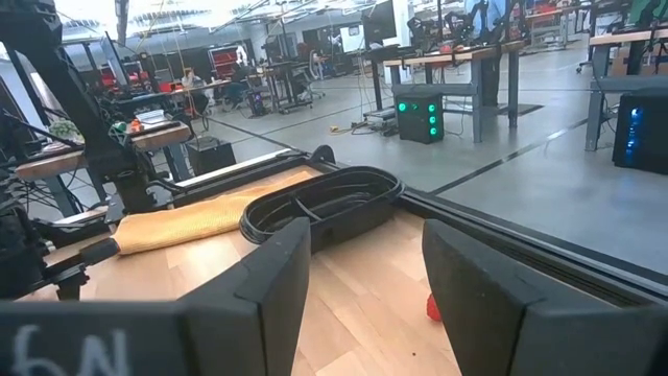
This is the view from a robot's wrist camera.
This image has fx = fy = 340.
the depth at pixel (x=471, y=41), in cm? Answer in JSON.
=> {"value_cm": 319.0}
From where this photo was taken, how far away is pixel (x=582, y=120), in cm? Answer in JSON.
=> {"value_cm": 319.3}
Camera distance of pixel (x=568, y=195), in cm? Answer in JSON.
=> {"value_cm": 203.2}
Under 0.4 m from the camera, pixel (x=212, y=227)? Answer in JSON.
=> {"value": false}
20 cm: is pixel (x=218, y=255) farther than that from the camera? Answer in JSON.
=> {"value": true}
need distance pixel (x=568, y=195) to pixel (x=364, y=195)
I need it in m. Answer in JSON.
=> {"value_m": 2.025}
